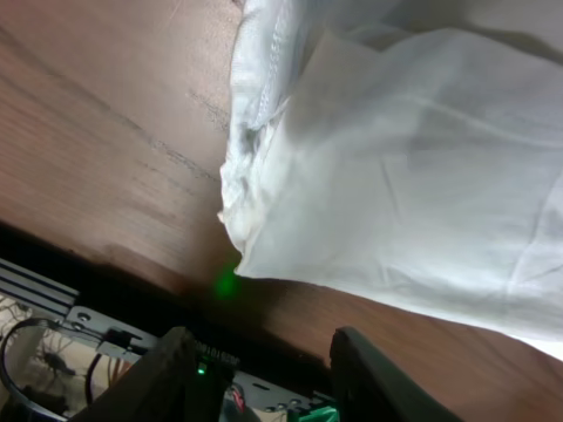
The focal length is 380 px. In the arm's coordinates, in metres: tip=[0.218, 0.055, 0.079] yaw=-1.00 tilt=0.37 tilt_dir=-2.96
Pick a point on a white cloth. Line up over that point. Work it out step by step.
White cloth: pixel (428, 170)
Going straight down, the gripper lands at: (293, 138)
Error right in the image ≈ 0.058 m
Error up in the image ≈ -0.010 m
Image right, in the arm's axes = (cos(yaw), sin(yaw)) = (cos(-1.00), sin(-1.00)) = (0.540, -0.841)
Image up, in the arm's axes = (-sin(yaw), cos(yaw)) = (0.841, 0.540)
Move = error right · image right + error up · image up = 0.058 · (0.540, -0.841) + (-0.010) · (0.841, 0.540) = (0.023, -0.054) m
Goal = tip + move = (0.218, 0.055) + (0.023, -0.054) = (0.241, 0.001) m
Distance to move = √(0.023² + (-0.054)²) = 0.059 m
Lined up to begin with (within 0.02 m)? 0.059 ≥ 0.02, so no
